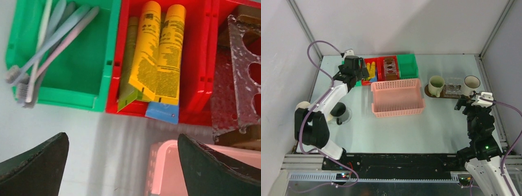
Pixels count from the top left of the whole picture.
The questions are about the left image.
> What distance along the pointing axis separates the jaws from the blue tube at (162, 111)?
About 9.9 cm.
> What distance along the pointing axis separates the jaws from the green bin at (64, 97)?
About 11.1 cm.
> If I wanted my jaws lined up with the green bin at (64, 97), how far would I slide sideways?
Left by 7.8 cm.
